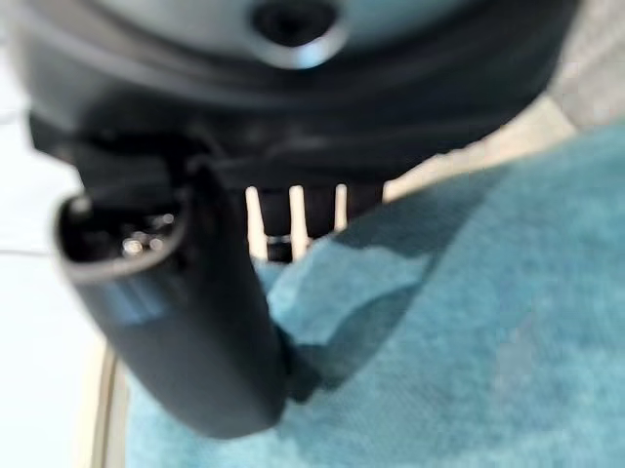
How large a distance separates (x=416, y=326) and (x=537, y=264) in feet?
0.15

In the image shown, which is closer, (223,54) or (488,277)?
(223,54)

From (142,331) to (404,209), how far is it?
91 millimetres

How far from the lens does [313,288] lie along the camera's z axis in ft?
0.38

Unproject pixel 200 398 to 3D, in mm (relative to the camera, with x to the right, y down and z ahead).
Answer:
(-29, 41, 78)

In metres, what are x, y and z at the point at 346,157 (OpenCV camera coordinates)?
(0.008, -0.019, 0.065)

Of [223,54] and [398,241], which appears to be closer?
[223,54]

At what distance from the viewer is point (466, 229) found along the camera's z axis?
105 millimetres

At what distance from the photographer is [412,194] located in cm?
11.6

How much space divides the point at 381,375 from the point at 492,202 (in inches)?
3.04

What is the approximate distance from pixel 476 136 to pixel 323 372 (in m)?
0.10

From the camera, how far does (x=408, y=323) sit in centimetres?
11.4

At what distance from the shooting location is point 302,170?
0.07 metres

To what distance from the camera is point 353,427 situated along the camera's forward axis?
0.394 ft

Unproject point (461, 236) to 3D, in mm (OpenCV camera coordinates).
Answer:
(53, -3, 105)

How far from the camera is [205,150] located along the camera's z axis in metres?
0.06

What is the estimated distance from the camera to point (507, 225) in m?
0.10

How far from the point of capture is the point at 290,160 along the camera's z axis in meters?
0.07

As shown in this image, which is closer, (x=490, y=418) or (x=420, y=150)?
(x=420, y=150)

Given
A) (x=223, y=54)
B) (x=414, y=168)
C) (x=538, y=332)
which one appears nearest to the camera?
(x=223, y=54)

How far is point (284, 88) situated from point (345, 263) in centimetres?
7.7

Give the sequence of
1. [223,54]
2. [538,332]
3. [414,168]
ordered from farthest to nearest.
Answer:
[538,332] > [414,168] > [223,54]

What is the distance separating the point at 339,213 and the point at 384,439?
0.307 ft
